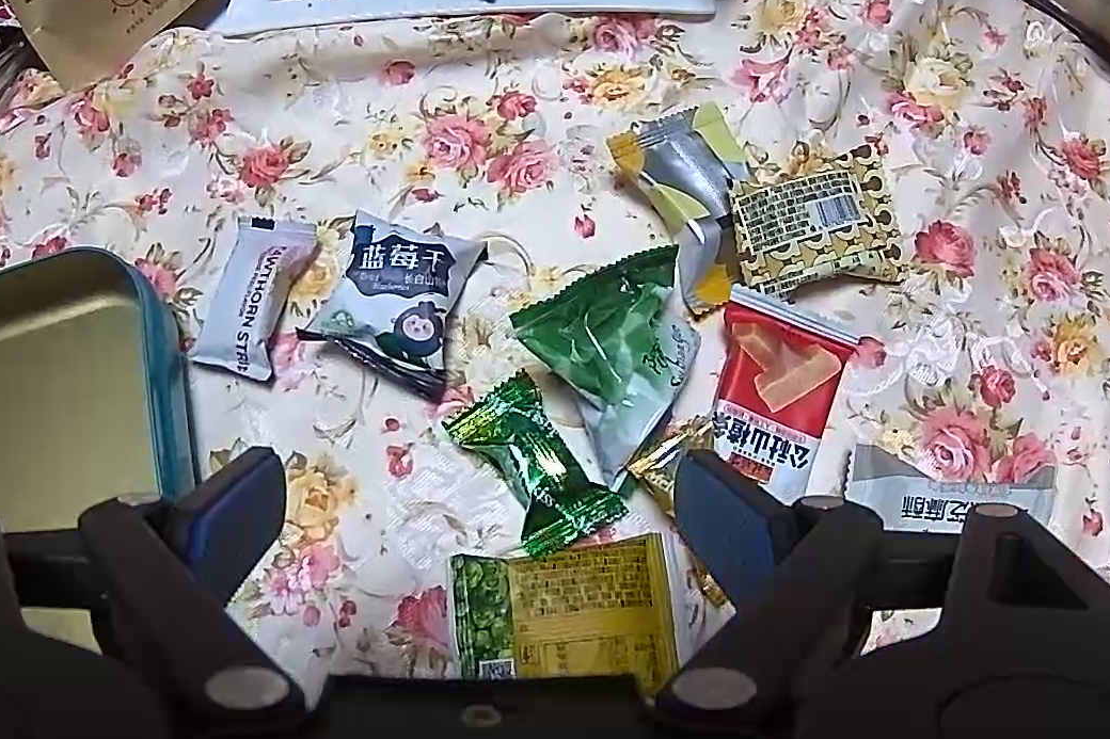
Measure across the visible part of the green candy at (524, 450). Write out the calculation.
True span: about 5.5 cm
Edges: (487, 393), (582, 537)
Span in the image = sqrt((582 - 487)^2 + (537 - 393)^2) = 173 px
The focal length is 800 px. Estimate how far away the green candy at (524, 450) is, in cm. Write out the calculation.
Distance = focal length * true span / span in the image = 800 * 5.5 / 173 = 25.4 cm
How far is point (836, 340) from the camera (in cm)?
24.9
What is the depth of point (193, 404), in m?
0.273
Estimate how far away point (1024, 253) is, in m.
0.266
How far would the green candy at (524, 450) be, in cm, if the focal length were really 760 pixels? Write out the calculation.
Distance = focal length * true span / span in the image = 760 * 5.5 / 173 = 24.2 cm
